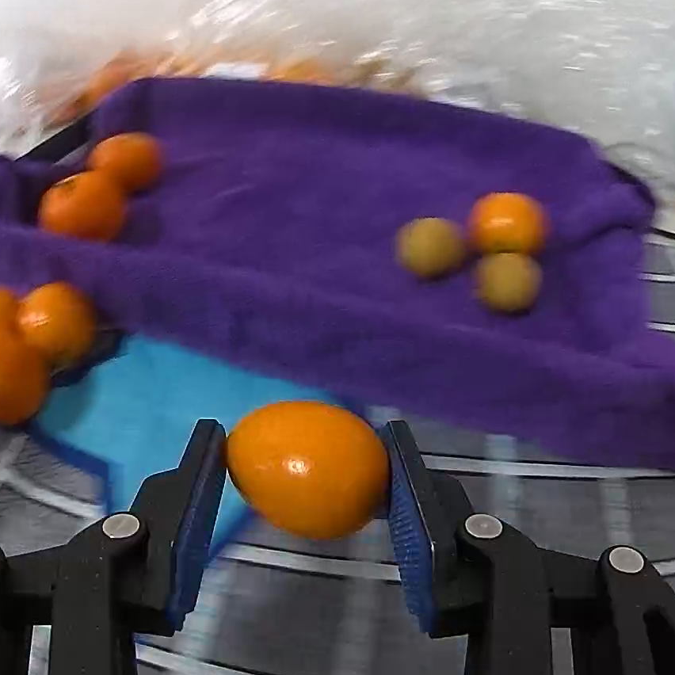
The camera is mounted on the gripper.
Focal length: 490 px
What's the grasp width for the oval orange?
It measures about 3.5 cm.
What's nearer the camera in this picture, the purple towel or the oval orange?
The oval orange is nearer.
